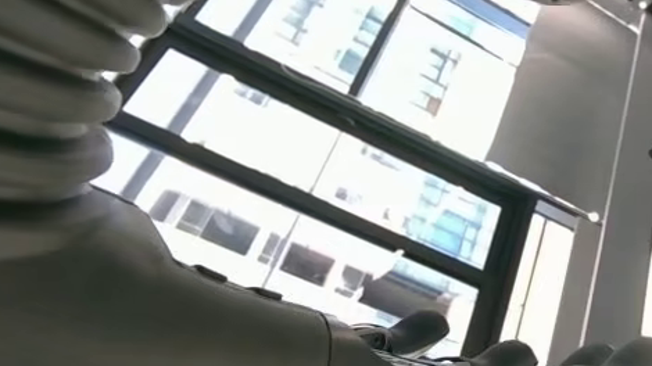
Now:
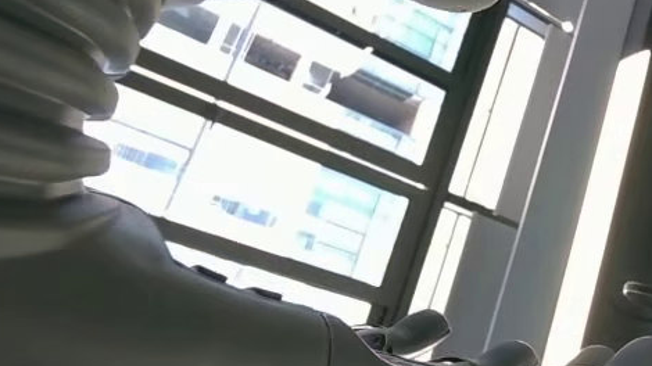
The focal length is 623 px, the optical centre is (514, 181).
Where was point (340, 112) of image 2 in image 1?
[372, 315]
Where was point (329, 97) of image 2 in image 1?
[361, 300]
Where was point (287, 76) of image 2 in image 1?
[321, 283]
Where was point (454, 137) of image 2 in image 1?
[489, 336]
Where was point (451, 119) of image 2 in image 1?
[485, 318]
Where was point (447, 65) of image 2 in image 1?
[477, 263]
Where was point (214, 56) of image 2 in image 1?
[252, 266]
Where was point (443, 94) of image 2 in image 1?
[475, 293]
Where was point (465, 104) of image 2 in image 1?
[498, 301]
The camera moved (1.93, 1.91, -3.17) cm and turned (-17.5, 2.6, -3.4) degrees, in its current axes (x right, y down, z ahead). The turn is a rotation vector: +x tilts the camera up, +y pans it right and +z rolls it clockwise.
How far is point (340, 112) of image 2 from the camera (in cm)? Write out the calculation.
Same point in image 1: (372, 315)
Lens distortion: small
Without the rotation = (372, 315) rotated by (17.5, -2.6, 3.4) degrees = (342, 114)
Shift in x = 342 - 340 = 2 px, too small to triangulate
Estimated depth ~ 264.3 cm
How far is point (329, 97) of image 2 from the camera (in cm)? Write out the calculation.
Same point in image 1: (361, 300)
Lens distortion: small
Without the rotation = (361, 300) rotated by (17.5, -2.6, 3.4) degrees = (331, 98)
Shift in x = 331 - 329 = 2 px, too small to triangulate
Estimated depth ~ 262.3 cm
